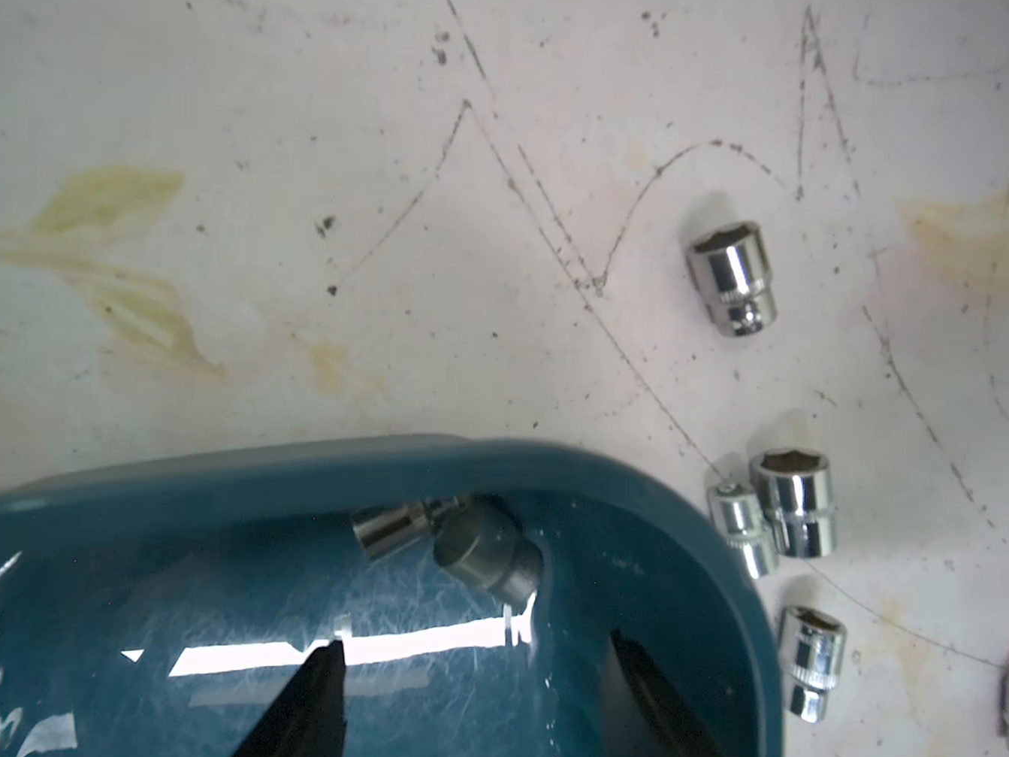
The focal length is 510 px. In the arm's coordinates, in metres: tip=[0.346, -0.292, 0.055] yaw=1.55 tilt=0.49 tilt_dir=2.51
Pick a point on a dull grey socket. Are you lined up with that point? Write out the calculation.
Dull grey socket: pixel (487, 555)
Where the gripper would land: (434, 584)
Offset right in the image ~ 0.010 m
Offset up in the image ~ 0.013 m
Image right, in the arm's axes = (cos(yaw), sin(yaw)) = (cos(1.55), sin(1.55)) = (0.021, 1.000)
Image up, in the arm's axes = (-sin(yaw), cos(yaw)) = (-1.000, 0.021)
Move = offset right * image right + offset up * image up = 0.010 * (0.021, 1.000) + 0.013 * (-1.000, 0.021) = (-0.013, 0.010) m
Target = tip + move = (0.346, -0.292) + (-0.013, 0.010) = (0.333, -0.282) m
Length of the move = sqrt((-0.013)**2 + 0.010**2) = 0.016 m
Lined up (within 0.02 m)? 0.016 < 0.02, so yes
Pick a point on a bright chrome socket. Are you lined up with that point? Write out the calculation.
Bright chrome socket: pixel (397, 530)
Where the gripper would land: (434, 584)
Offset right in the image ~ -0.009 m
Offset up in the image ~ 0.017 m
Image right, in the arm's axes = (cos(yaw), sin(yaw)) = (cos(1.55), sin(1.55)) = (0.021, 1.000)
Image up, in the arm's axes = (-sin(yaw), cos(yaw)) = (-1.000, 0.021)
Move = offset right * image right + offset up * image up = -0.009 * (0.021, 1.000) + 0.017 * (-1.000, 0.021) = (-0.017, -0.009) m
Target = tip + move = (0.346, -0.292) + (-0.017, -0.009) = (0.329, -0.301) m
Length of the move = sqrt((-0.017)**2 + (-0.009)**2) = 0.019 m
Lined up (within 0.02 m)? 0.019 < 0.02, so yes
